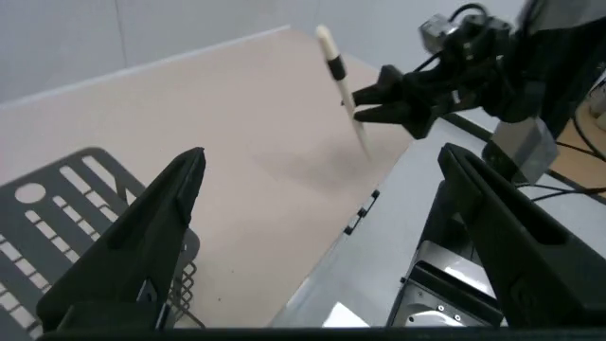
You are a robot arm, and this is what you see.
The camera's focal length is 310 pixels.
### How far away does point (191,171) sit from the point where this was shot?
0.115 m

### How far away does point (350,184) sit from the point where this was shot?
0.629 m

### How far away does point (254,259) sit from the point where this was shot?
0.454 m

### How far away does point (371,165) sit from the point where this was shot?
0.691 m

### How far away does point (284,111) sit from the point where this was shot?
0.755 m

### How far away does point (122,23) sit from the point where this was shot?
0.649 m

